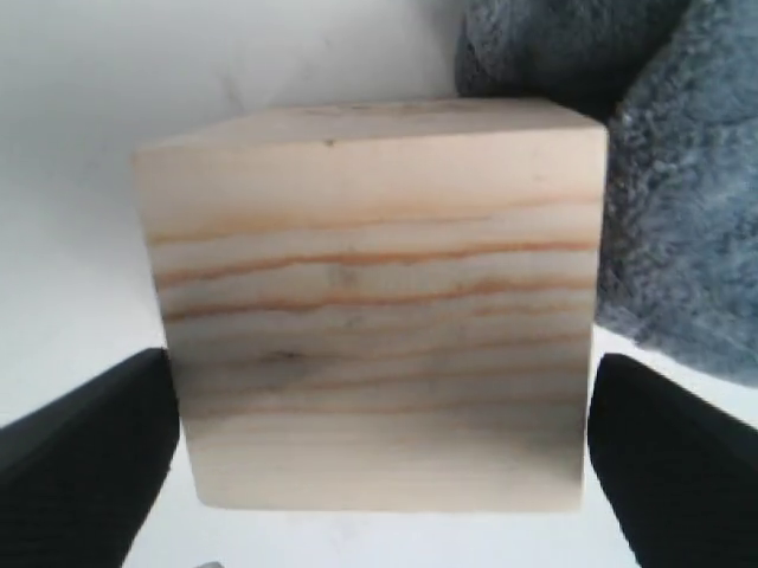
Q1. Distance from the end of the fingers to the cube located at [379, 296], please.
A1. Estimated at 3.2 cm.

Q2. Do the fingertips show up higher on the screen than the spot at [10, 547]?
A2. Yes.

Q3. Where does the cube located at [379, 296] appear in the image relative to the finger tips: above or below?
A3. In the image, the cube located at [379, 296] is above the finger tips.

